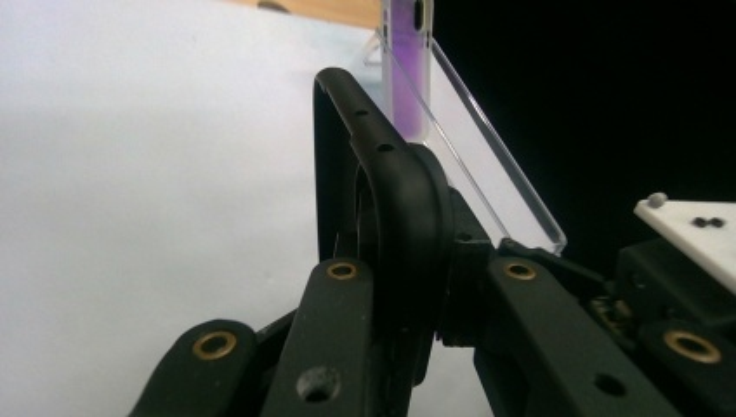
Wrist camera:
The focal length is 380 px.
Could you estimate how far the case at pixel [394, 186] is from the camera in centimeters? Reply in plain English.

The camera depth at the case at pixel [394, 186] is 7.9 cm.

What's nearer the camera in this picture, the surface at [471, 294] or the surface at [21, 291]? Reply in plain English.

Comparing how far the surface at [471, 294] and the surface at [21, 291] are from the camera, the nearer is the surface at [471, 294].

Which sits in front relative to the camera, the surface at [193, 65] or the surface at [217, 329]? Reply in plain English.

Of the surface at [193, 65] and the surface at [217, 329], the one in front from the camera's view is the surface at [217, 329].

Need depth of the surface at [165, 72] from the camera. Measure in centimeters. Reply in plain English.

The depth of the surface at [165, 72] is 26.9 cm.

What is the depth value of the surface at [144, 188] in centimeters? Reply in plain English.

The camera is separated from the surface at [144, 188] by 22.2 cm.

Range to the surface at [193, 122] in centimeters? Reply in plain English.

By my estimate, the surface at [193, 122] is 26.3 cm from the camera.

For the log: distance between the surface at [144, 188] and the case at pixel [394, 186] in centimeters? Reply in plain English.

In the real scene, the surface at [144, 188] and the case at pixel [394, 186] are separated by 19.9 cm, point to point.

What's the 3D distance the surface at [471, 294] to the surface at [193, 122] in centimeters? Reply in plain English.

The 3D distance between the surface at [471, 294] and the surface at [193, 122] comes to 24.5 cm.

